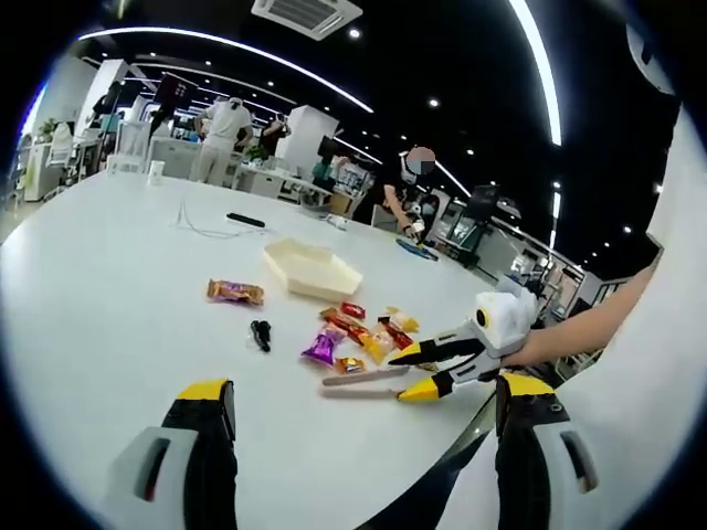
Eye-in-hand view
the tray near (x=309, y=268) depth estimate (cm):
49
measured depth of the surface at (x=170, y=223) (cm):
39
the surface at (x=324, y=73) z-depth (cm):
283
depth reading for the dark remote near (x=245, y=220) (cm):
58
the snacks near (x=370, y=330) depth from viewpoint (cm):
34
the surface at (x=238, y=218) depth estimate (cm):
57
